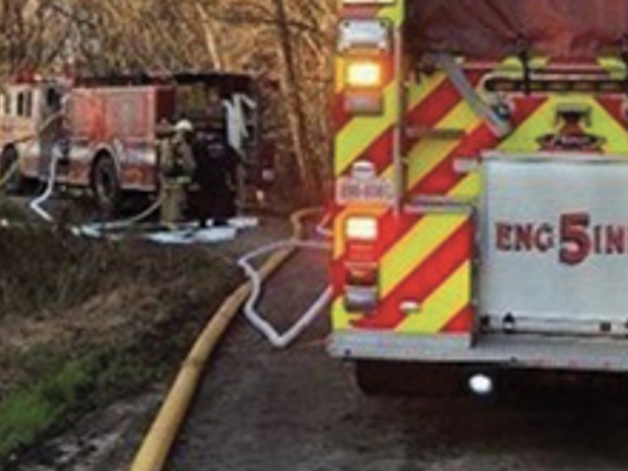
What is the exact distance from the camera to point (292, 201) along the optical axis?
30.5 meters

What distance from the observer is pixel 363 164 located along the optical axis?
777cm

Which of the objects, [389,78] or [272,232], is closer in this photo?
[389,78]

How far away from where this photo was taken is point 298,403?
9.09m

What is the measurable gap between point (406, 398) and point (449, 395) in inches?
14.4

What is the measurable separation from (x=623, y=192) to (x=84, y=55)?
24602mm

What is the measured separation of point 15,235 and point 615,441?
384 inches

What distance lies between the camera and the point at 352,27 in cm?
772

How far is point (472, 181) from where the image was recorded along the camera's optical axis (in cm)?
780

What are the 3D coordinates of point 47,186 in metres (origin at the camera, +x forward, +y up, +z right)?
(26.88, 0.80, -4.39)

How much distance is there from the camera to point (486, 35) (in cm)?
792

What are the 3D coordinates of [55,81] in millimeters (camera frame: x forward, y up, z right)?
(26618, 2513, -4206)

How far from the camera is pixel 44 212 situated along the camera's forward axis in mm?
18131

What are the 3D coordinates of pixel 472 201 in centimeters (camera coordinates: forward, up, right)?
(778, 16, 73)

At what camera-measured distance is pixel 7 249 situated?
1640 cm

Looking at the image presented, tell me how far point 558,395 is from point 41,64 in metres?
22.8

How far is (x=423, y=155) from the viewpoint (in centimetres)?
786

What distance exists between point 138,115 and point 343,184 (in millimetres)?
16117

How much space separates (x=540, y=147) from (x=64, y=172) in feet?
61.1
